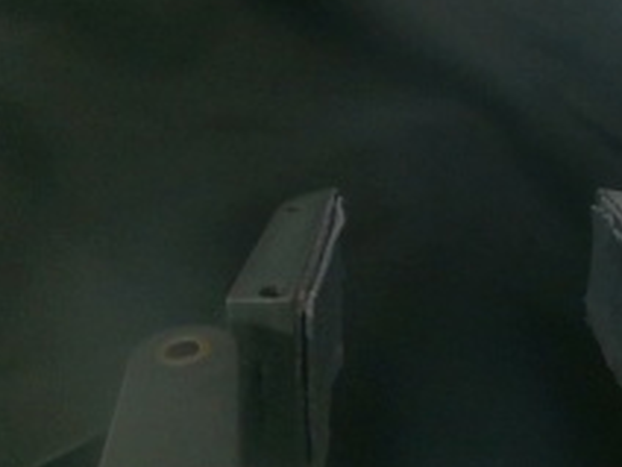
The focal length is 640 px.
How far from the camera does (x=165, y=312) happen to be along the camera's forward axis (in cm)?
15.4

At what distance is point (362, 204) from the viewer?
156 millimetres

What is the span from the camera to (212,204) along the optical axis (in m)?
0.168

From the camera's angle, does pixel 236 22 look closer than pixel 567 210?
No

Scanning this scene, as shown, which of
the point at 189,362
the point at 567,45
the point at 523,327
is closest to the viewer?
the point at 189,362

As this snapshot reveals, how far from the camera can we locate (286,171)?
0.167 m

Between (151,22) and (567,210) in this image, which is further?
(151,22)

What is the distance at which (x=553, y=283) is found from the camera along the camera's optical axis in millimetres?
130

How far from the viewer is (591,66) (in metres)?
0.159

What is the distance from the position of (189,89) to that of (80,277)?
0.196 ft

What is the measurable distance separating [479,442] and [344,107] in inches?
3.76

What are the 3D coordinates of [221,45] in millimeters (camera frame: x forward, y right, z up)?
(192, -26, 56)

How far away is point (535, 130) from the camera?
152 millimetres

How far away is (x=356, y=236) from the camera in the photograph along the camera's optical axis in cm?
15.2

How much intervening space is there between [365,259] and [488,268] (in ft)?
0.094

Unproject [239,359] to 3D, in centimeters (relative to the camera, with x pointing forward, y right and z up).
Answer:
(7.0, -0.7, -1.3)

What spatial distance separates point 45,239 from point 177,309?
4.5 cm

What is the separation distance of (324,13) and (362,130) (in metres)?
0.044

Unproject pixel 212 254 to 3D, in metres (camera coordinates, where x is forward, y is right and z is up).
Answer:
(0.161, -0.023, -0.005)

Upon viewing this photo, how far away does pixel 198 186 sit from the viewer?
171mm

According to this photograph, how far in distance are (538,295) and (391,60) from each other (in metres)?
0.080

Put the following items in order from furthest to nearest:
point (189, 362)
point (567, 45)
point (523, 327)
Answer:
point (567, 45), point (523, 327), point (189, 362)

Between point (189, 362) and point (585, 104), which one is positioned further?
point (585, 104)
